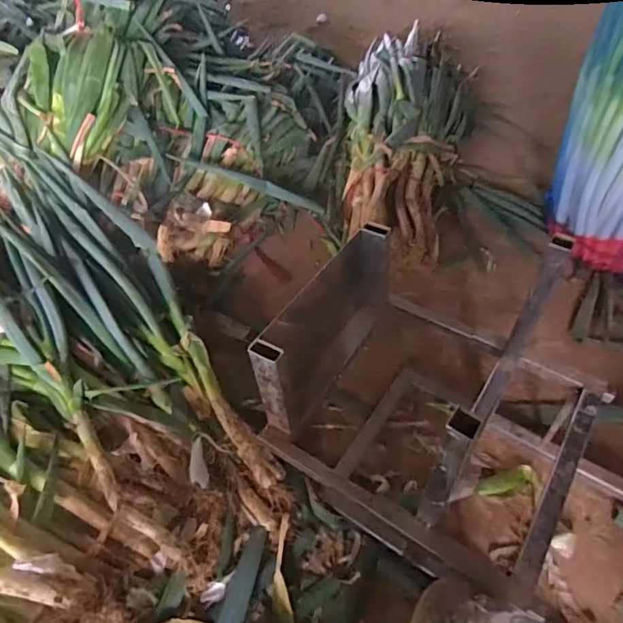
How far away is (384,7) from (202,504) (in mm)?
2278

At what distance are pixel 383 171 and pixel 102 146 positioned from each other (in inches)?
28.30

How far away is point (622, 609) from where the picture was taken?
707mm

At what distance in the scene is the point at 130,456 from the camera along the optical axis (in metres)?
0.812

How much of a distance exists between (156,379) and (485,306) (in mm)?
719

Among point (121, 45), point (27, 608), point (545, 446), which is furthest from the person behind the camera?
point (121, 45)

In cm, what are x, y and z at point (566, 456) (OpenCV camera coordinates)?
(34.0, 19.4, 64.8)

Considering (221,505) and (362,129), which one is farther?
(362,129)

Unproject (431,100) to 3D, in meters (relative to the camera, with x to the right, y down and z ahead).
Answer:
(0.344, -0.603, 1.390)

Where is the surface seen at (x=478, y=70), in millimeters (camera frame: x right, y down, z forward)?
(641, -926, 1865)

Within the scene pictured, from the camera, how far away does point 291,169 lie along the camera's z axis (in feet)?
4.535

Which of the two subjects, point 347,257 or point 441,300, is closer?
point 347,257

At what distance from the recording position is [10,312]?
936mm

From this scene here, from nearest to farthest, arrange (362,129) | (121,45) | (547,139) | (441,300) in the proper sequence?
(441,300)
(121,45)
(362,129)
(547,139)

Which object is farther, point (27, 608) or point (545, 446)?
point (545, 446)

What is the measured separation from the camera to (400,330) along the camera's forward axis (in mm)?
1041

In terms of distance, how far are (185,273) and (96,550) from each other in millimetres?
615

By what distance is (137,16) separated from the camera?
126.8 centimetres

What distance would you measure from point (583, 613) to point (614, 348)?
0.513m

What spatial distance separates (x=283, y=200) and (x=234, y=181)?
14.0 centimetres

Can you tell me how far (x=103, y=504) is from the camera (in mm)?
770

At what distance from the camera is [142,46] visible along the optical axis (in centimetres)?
125.8

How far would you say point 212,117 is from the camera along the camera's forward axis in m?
1.369
